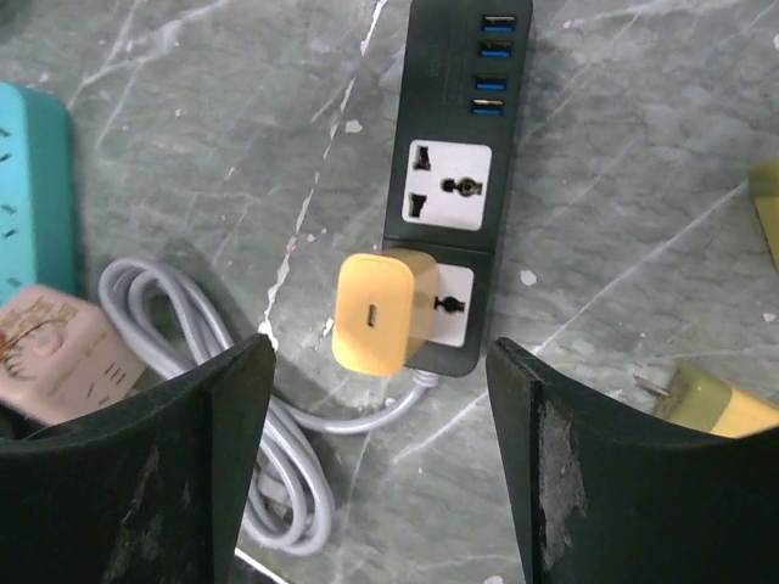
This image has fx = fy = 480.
From this vantage point, how far off is the teal plug at column 37, row 181? Use cm. No need to be exact. Answer in JSON.
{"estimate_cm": 27}

Right or left: which way to slide the gripper toward the teal plug at column 37, row 181? Answer in JSON.
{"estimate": "left"}

